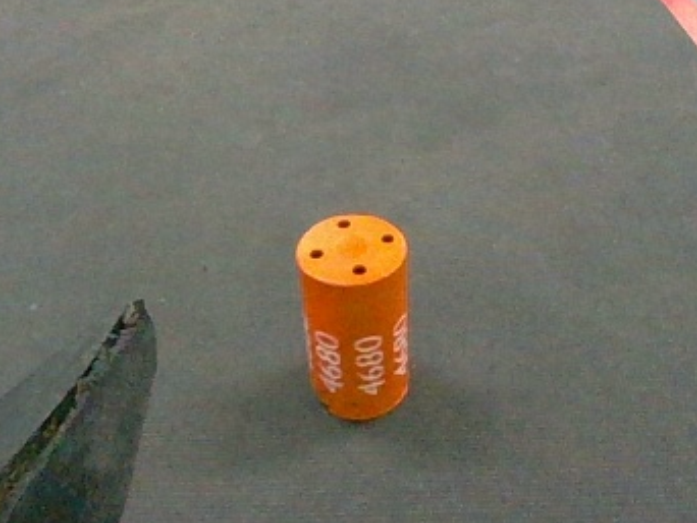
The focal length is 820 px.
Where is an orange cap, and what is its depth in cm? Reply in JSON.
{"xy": [351, 316], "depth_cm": 31.3}
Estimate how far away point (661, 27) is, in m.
0.723
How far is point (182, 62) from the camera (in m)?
0.667
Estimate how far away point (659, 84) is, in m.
0.627
